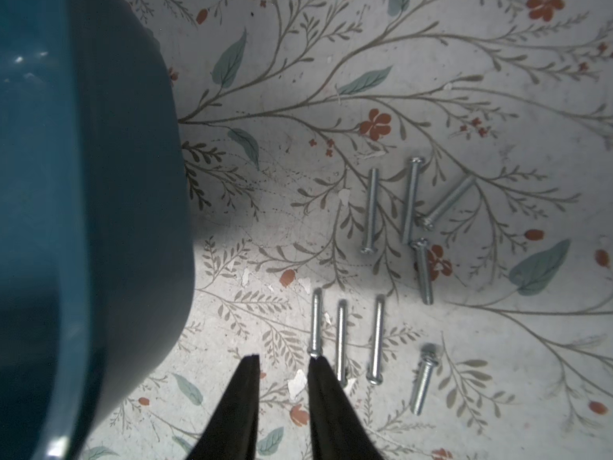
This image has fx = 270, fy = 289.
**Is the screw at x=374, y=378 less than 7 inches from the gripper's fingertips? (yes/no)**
Yes

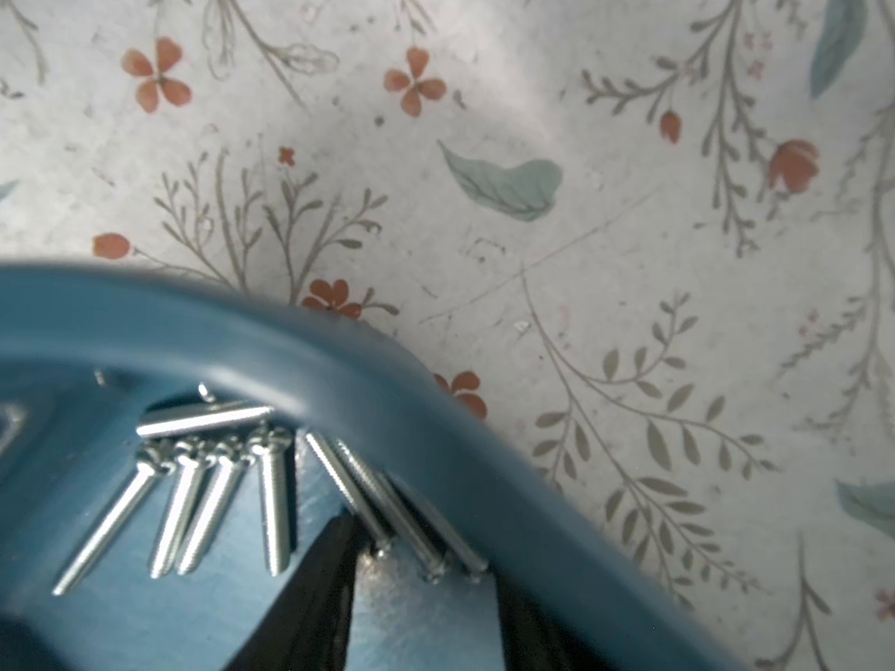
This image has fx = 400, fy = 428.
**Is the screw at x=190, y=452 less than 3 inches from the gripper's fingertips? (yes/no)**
Yes

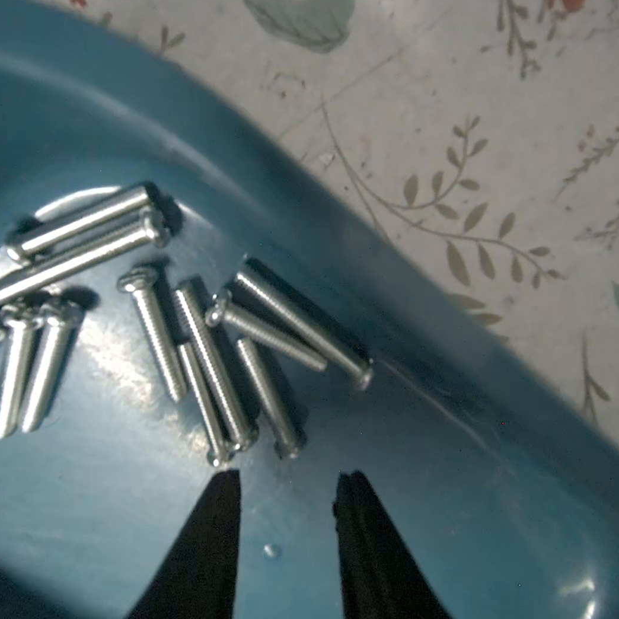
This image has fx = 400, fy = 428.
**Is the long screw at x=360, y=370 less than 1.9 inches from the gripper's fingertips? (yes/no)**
Yes

